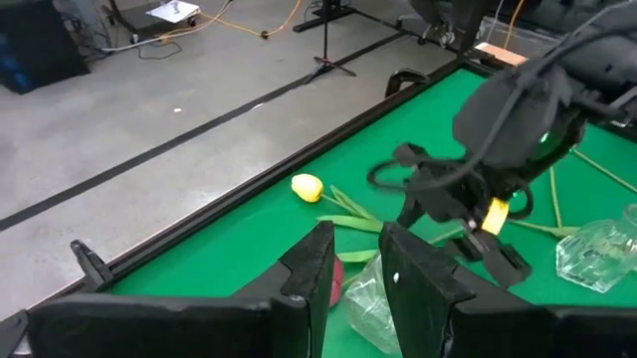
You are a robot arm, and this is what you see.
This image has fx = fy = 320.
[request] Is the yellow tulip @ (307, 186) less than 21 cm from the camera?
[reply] No
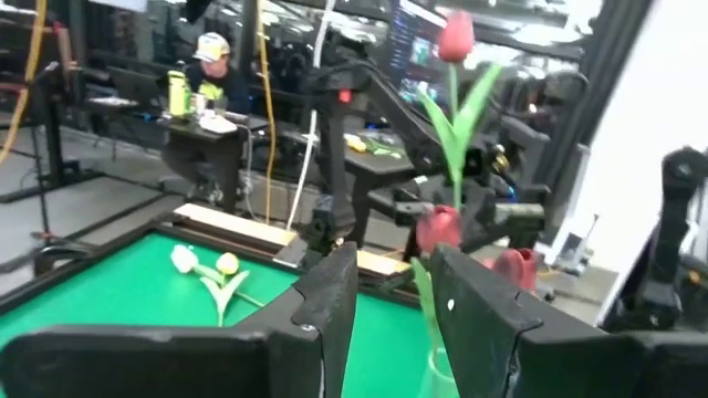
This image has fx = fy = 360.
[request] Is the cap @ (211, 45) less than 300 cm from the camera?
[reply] Yes
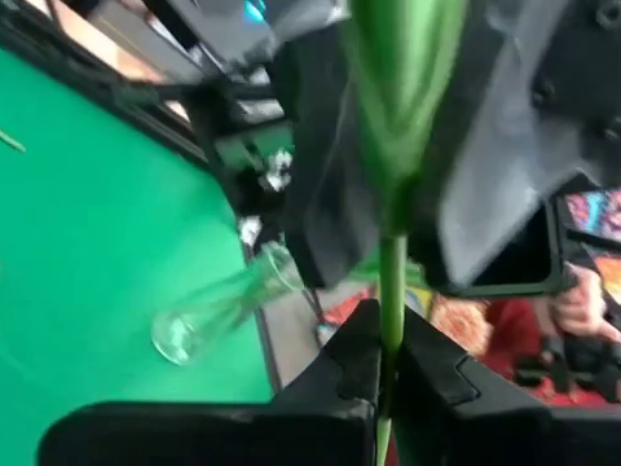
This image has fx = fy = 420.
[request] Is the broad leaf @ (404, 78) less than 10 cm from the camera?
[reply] Yes
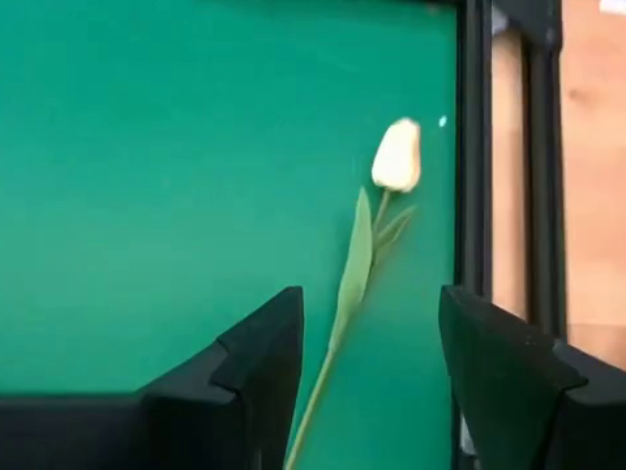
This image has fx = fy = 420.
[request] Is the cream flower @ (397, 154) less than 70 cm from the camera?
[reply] Yes
